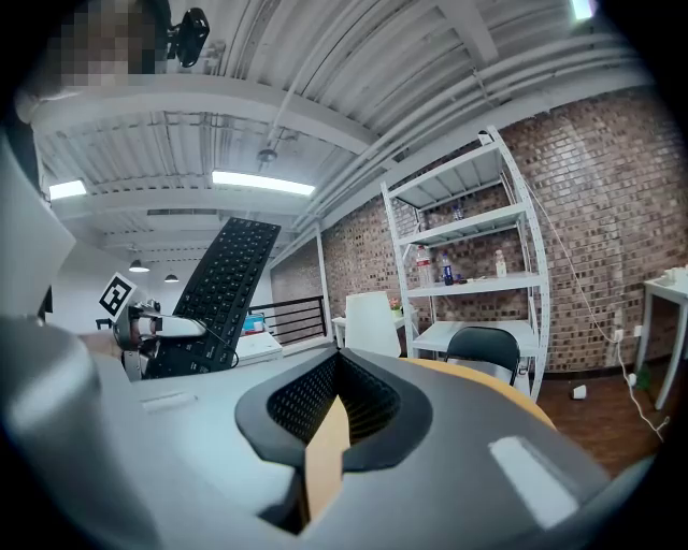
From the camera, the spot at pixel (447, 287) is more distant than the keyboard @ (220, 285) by 2.5 ft.
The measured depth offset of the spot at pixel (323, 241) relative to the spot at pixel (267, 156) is 6.9 ft.
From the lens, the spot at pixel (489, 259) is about 3.9 ft away.
